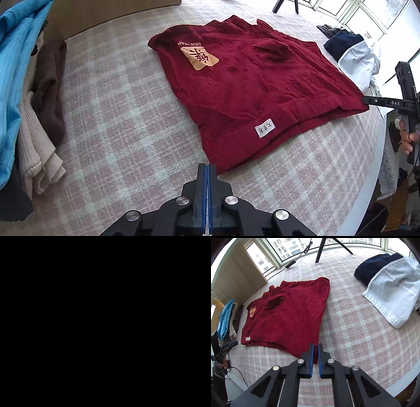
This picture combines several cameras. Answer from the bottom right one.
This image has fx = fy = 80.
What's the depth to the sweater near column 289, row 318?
21.1 cm
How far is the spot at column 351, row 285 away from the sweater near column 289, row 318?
20.4 cm
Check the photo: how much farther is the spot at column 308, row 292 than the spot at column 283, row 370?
16.0 cm
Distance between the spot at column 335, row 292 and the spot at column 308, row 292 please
7.7 cm
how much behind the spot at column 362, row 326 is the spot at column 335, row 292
4.8 cm
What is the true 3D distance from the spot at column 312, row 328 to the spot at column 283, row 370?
11.6 cm
